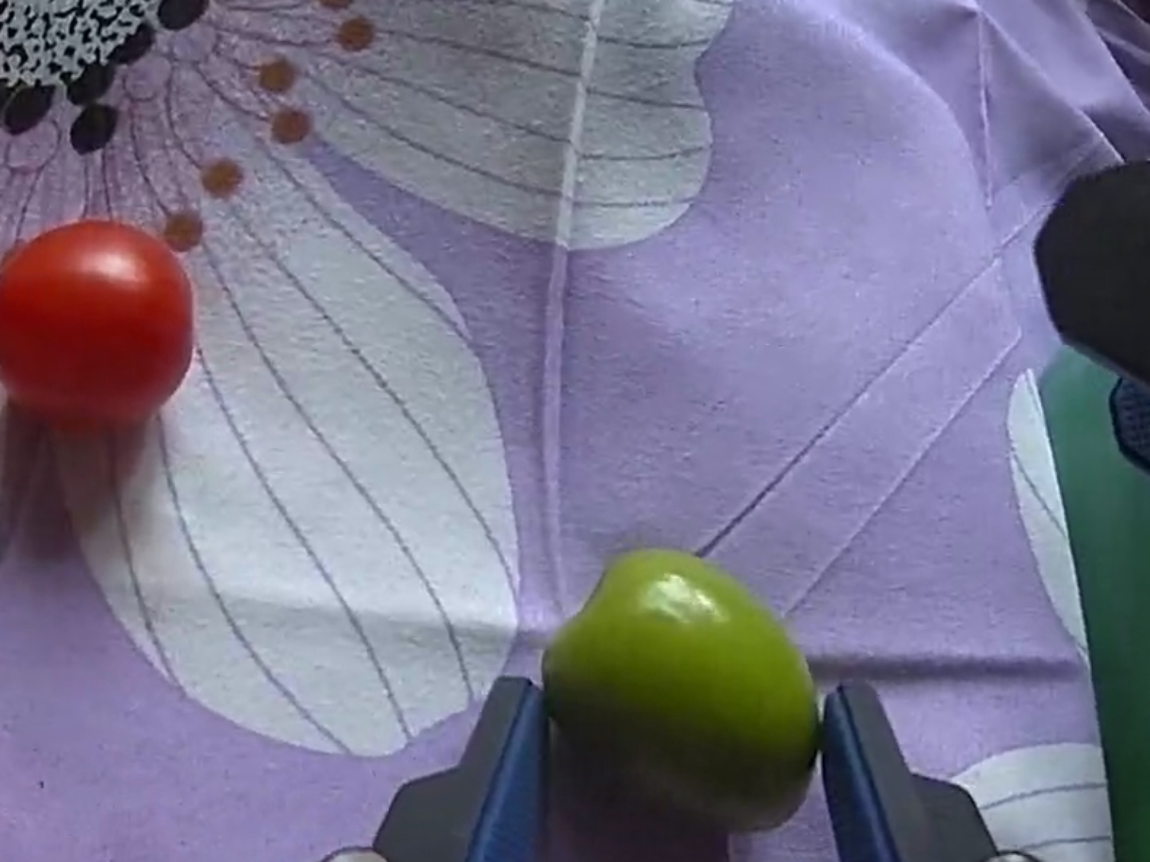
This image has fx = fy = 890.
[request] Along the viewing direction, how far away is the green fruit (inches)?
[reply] I'd say 4.3in.
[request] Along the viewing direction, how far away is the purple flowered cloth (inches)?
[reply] I'd say 6.2in.
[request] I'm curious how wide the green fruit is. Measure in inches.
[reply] Something like 1.5in.
